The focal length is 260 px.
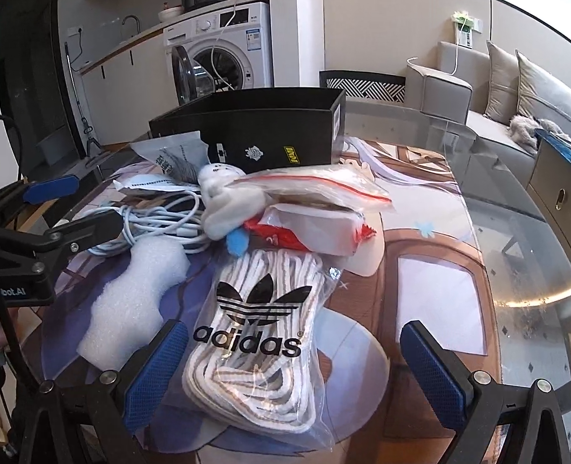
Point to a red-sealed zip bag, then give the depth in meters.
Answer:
(315, 187), 0.119 meters

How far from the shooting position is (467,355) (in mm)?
100

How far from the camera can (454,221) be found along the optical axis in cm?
18.4

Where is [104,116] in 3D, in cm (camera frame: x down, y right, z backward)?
(-101.7, -153.8, -162.3)

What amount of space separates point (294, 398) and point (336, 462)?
40mm

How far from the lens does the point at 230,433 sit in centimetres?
8.5

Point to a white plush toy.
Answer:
[223,200]

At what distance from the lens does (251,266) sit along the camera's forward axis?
0.131m

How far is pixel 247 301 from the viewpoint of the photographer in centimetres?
11.3

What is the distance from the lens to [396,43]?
113.9 centimetres

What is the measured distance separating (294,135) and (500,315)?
20.0cm

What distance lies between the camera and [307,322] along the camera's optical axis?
100mm

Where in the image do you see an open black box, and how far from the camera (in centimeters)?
(257, 129), 20.1 centimeters

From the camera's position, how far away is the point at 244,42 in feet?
3.137

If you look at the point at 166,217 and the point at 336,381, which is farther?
the point at 166,217

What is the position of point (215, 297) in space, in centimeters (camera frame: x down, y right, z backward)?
(3.0, -3.3, -11.5)

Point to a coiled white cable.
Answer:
[156,221]

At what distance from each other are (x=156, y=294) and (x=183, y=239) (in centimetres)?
4.4

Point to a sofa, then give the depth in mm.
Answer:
(498, 129), 789 mm

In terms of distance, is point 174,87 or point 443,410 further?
point 174,87

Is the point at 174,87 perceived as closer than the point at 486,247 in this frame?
No

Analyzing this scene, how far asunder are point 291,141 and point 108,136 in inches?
92.12

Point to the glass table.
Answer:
(534, 221)
